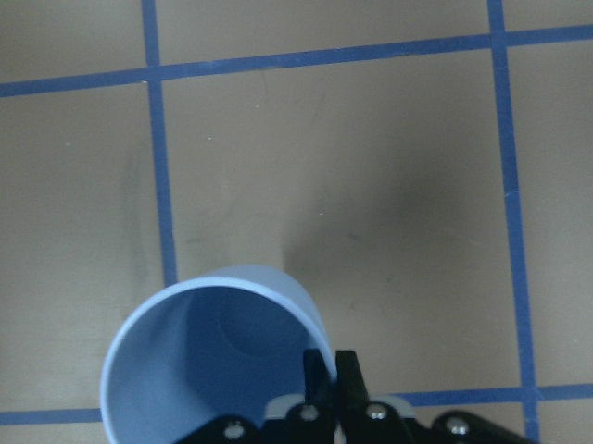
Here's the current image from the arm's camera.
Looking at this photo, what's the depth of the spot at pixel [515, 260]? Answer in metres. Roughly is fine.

0.29

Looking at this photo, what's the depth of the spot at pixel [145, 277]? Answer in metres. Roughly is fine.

0.31

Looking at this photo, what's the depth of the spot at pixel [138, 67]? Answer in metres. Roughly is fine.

0.30

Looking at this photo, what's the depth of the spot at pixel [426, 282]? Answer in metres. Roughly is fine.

0.29

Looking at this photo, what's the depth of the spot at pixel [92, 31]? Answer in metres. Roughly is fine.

0.30

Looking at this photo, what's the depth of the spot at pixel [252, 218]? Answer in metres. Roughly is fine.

0.30

